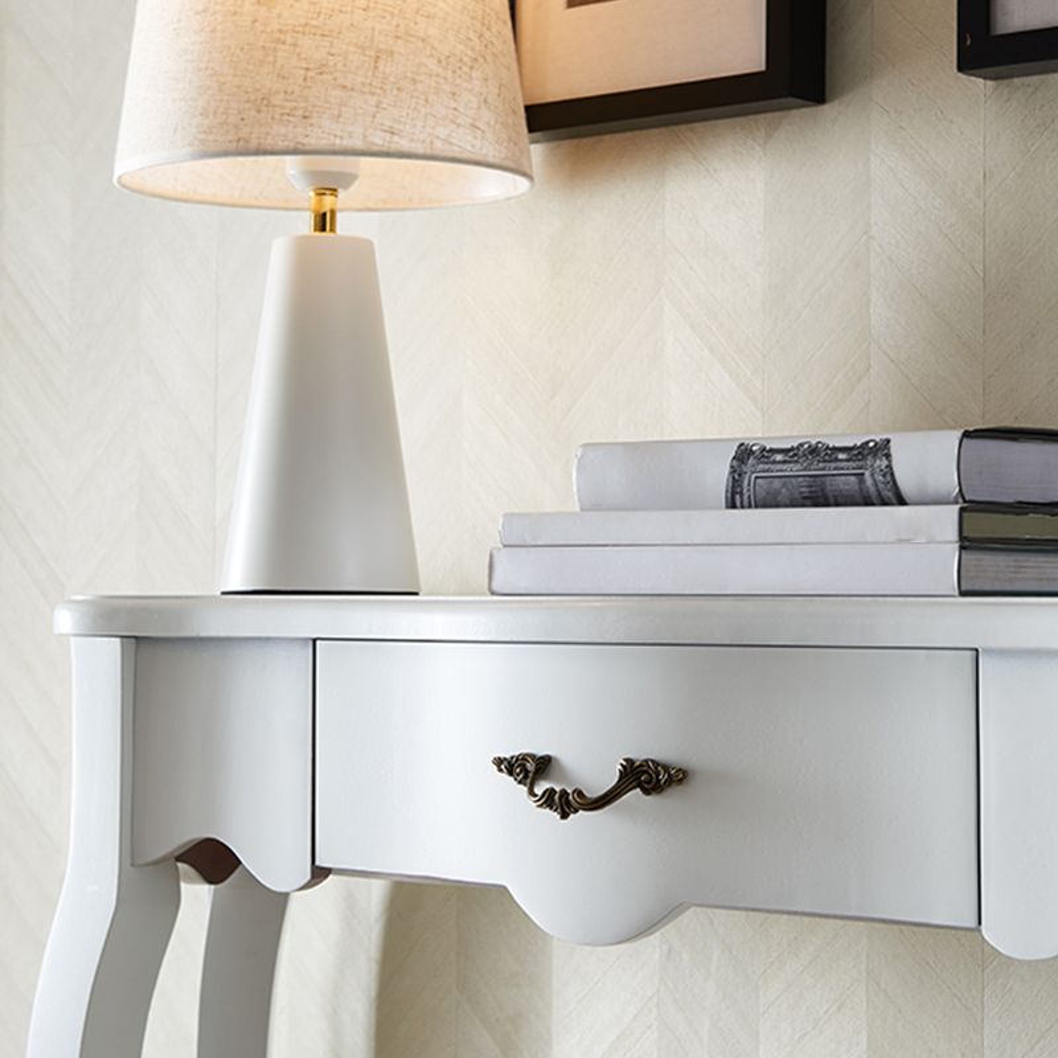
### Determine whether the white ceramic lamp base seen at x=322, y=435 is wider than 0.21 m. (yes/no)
No

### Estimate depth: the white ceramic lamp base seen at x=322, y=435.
Around 1.94 m

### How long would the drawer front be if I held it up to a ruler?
Around 0.36 m

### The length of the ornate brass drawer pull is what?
Around 0.10 m

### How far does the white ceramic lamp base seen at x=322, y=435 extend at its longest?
Around 0.24 m

